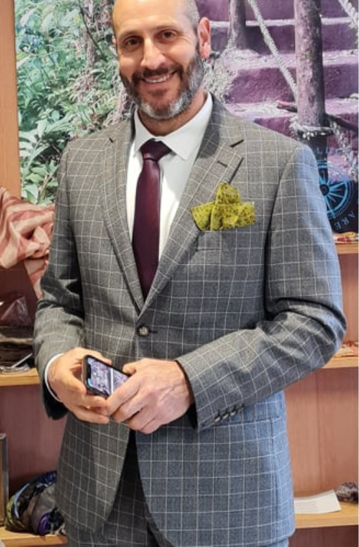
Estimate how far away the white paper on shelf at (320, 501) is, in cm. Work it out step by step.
Edges: (294, 509), (338, 500)
True span ≈ 13.0 cm
Span in the image = √((338 - 294)² + (509 - 500)²) = 45 px
Focal length ≈ 790 px
Depth = focal length · true span / span in the image = 790 · 13.0 / 45 = 228.2 cm
